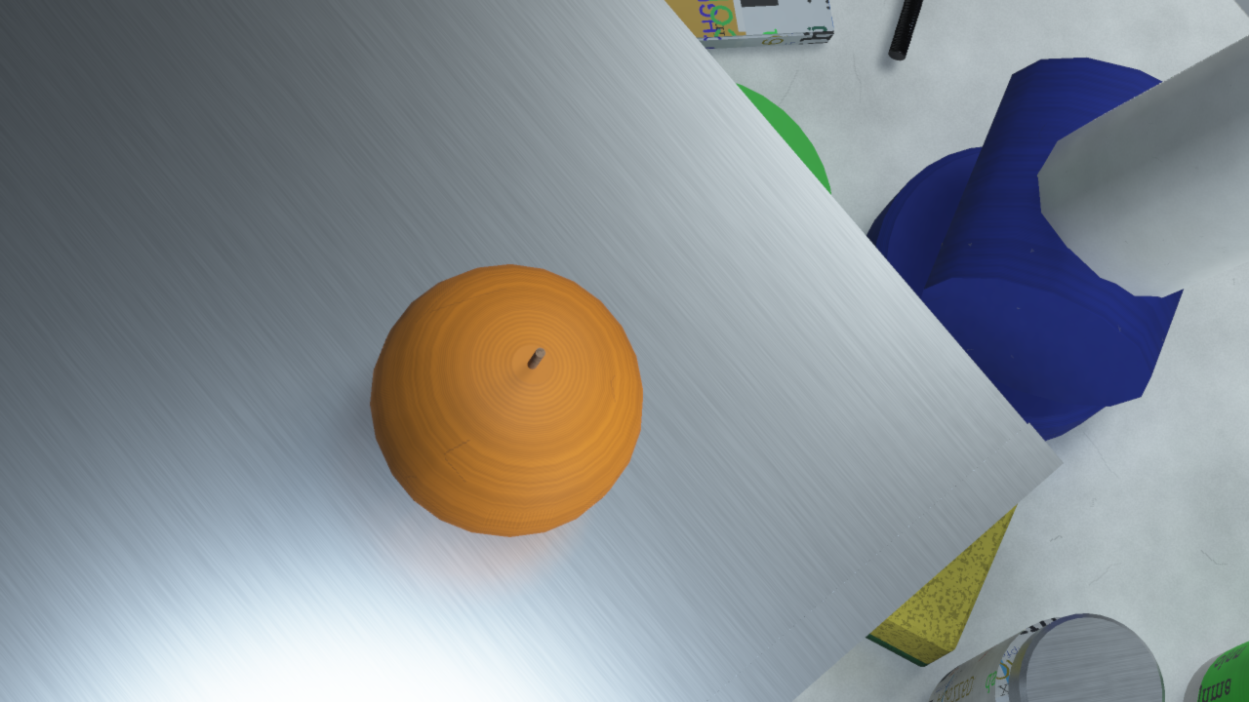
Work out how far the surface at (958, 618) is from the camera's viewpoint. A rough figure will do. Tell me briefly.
It's 108 cm away.
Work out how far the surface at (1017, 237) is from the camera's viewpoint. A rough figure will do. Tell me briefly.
It's 103 cm away.
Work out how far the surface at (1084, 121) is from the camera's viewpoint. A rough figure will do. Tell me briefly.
It's 105 cm away.
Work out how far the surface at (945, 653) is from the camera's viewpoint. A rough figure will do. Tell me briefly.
It's 108 cm away.
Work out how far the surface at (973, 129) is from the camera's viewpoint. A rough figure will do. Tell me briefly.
It's 119 cm away.
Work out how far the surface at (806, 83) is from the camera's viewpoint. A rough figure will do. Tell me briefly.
It's 118 cm away.
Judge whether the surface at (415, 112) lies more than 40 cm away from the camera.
Yes.
